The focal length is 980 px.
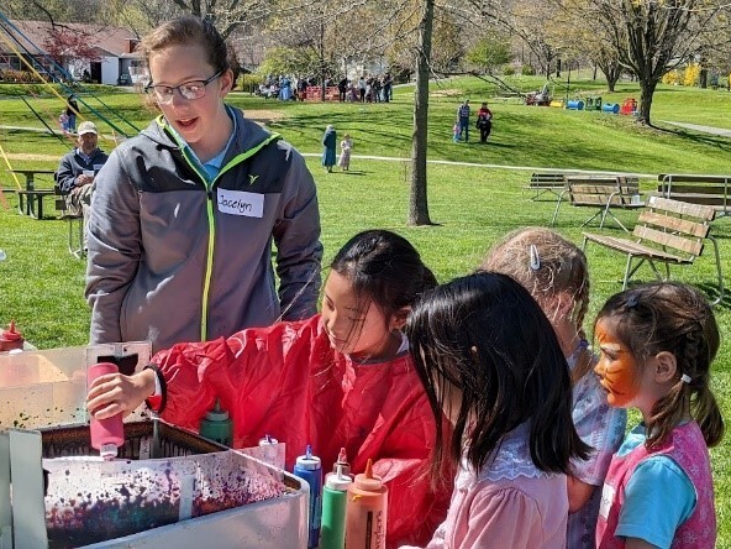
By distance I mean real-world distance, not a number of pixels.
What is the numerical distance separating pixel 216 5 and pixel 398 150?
1261cm

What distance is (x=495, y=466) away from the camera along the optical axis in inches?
64.4

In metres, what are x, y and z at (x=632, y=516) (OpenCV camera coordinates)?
(0.50, 0.46, 1.88)

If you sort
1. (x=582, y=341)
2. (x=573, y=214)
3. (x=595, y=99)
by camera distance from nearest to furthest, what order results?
(x=582, y=341) → (x=573, y=214) → (x=595, y=99)

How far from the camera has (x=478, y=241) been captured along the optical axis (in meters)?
12.2

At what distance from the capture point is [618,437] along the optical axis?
216 cm

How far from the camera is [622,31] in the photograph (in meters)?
33.1

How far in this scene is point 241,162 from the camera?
265cm

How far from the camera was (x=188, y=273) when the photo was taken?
2592mm

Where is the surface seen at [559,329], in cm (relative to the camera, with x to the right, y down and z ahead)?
(45, 13, 229)

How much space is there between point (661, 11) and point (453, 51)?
989 centimetres

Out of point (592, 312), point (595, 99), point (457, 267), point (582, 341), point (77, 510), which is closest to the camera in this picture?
point (77, 510)

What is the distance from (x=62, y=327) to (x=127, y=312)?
454 cm

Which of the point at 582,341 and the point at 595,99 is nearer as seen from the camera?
the point at 582,341

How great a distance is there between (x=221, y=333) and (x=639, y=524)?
1254 mm

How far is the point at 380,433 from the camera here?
2098 mm

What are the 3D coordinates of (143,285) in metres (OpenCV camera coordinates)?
(-0.60, 0.03, 2.63)

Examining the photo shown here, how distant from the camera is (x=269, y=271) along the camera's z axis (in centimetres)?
280

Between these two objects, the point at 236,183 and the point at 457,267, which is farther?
the point at 457,267

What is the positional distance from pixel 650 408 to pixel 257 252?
3.80ft

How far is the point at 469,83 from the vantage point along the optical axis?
173ft

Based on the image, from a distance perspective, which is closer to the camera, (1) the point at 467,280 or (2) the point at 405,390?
(1) the point at 467,280

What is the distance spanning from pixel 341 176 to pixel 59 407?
859 inches
